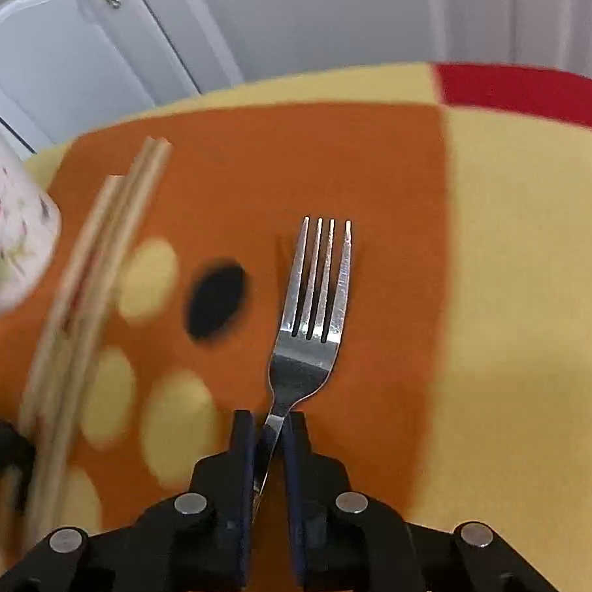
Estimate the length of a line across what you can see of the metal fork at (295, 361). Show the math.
True size ≈ 2.2 cm
Opposite edges: (271, 356), (331, 369)
Size in the image = √((331 - 271)² + (369 - 356)²) = 61 px
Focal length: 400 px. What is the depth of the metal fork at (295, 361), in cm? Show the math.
Distance = focal length · true size / size in the image = 400 · 2.2 / 61 = 14.4 cm
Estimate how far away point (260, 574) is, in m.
0.11
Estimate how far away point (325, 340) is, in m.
0.14
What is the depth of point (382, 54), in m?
0.41
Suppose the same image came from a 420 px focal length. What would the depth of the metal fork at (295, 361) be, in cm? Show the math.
Distance = focal length · true size / size in the image = 420 · 2.2 / 61 = 15.1 cm
